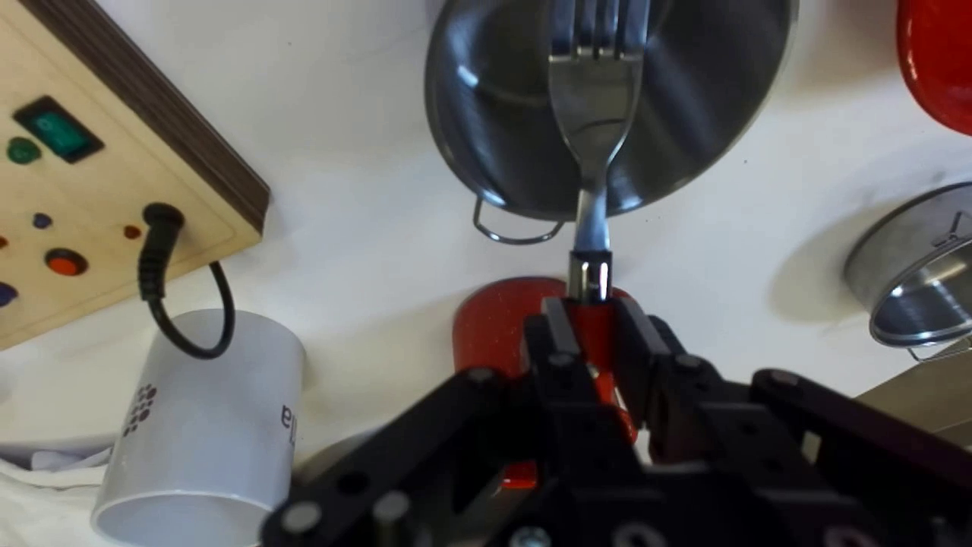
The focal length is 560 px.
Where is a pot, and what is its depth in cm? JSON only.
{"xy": [909, 260], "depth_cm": 27.9}
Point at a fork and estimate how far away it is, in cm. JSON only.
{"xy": [598, 27], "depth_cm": 15.2}
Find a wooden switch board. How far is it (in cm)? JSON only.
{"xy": [76, 69], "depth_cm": 17.1}
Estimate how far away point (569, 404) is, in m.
0.107
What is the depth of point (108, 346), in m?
0.307
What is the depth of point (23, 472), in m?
0.357
